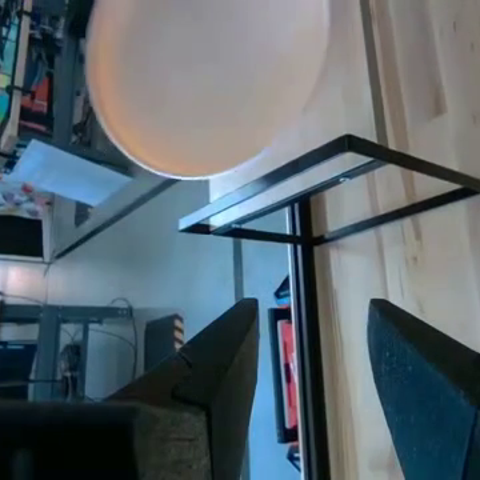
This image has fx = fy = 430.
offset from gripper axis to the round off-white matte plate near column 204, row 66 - 7 centimetres to the left, 7 centimetres up
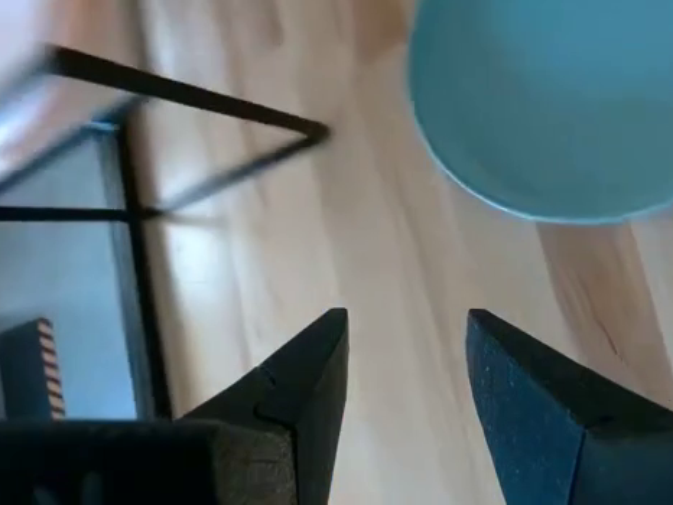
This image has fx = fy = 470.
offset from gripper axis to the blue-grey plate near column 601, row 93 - 11 centimetres to the right, 5 centimetres up
